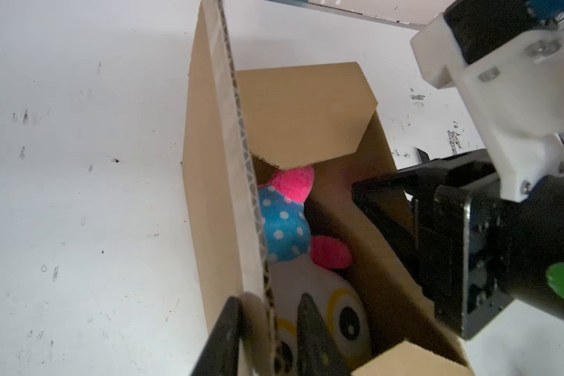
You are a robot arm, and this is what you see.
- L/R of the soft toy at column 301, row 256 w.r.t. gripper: Right.
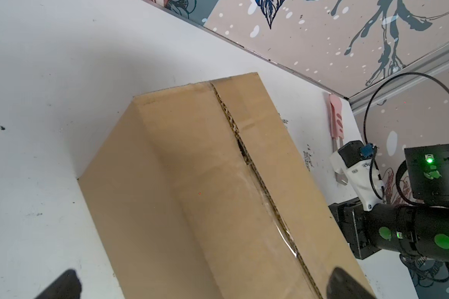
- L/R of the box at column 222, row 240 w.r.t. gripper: Right.
